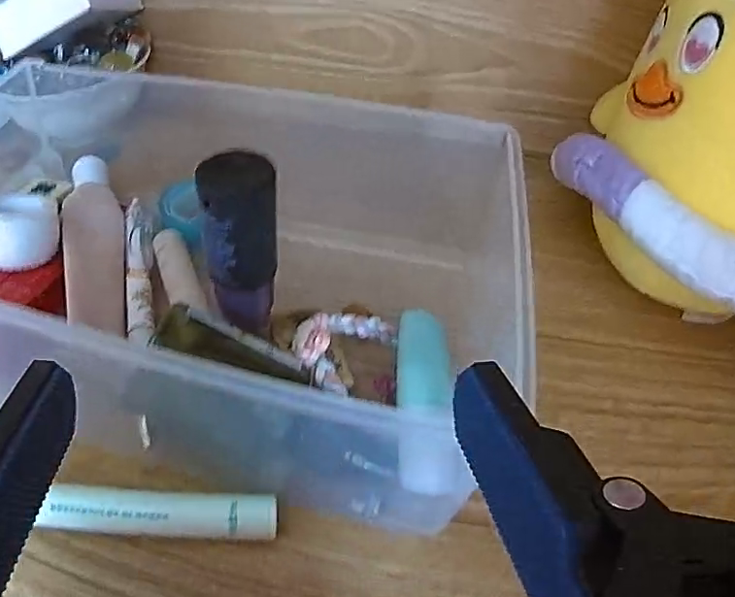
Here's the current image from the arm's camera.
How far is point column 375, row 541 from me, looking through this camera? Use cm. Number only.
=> 19.8
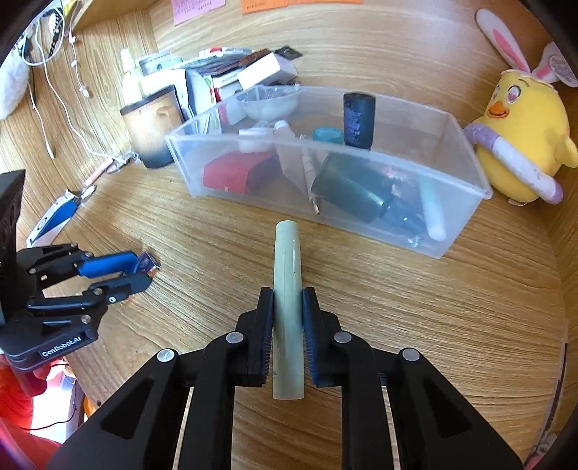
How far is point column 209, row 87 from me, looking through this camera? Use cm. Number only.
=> 28.0
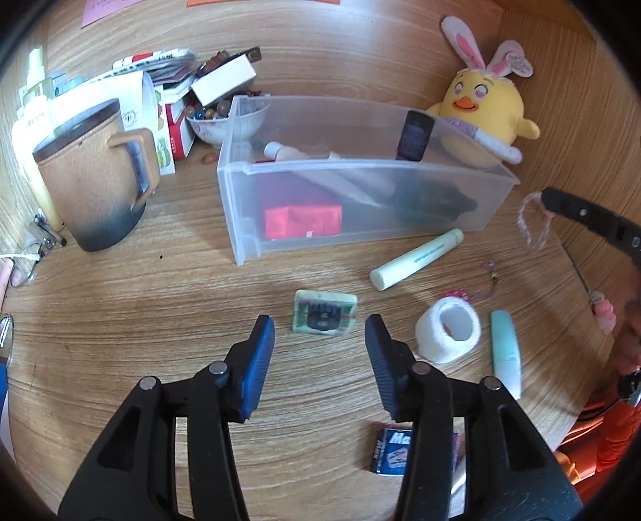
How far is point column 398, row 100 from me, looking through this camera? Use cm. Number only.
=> 34.8
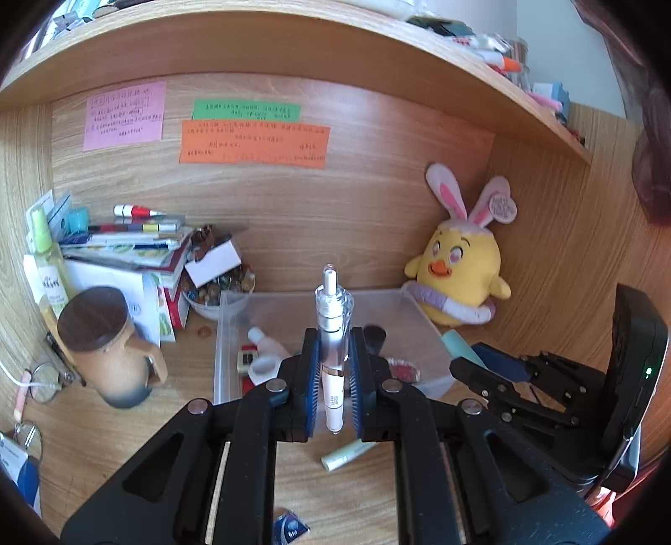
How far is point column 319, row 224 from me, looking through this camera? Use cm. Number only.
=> 40.3
